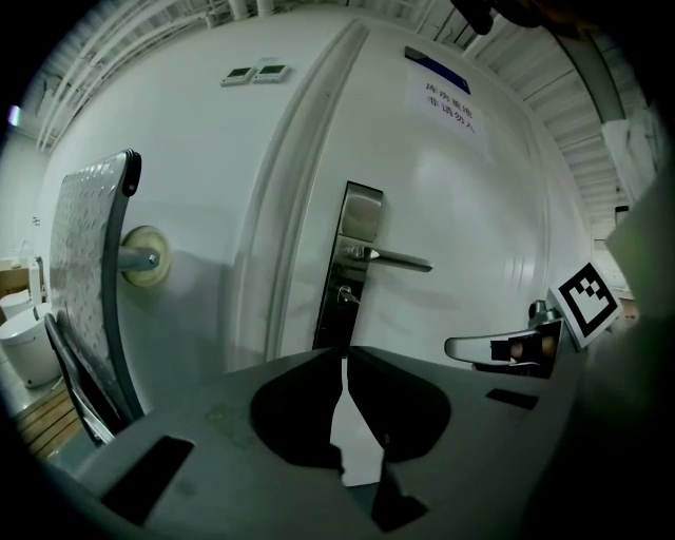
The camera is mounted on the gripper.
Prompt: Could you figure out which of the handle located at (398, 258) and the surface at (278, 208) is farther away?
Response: the surface at (278, 208)

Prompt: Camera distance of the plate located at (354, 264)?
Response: ~266 mm

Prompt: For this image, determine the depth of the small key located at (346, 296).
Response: ~271 mm

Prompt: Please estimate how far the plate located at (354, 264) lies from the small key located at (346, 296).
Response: ~58 mm

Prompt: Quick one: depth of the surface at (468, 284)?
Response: ~324 mm

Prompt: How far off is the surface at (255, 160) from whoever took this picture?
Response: ~259 mm

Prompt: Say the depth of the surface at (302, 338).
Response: ~275 mm

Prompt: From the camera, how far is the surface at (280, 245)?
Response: ~272 mm

